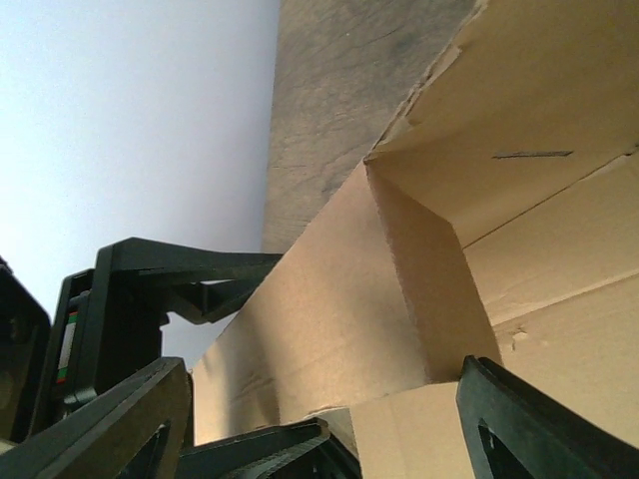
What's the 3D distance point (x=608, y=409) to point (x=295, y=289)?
Somewhere around 19.2 centimeters.
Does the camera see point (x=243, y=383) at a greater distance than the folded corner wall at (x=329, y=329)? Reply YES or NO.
YES
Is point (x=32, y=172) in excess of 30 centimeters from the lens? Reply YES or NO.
YES
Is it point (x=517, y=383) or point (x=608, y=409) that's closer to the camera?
Point (x=517, y=383), I think.
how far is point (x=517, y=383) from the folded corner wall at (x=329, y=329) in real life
5.3 centimeters or so.
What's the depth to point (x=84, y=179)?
Somewhere near 60.3 centimeters.
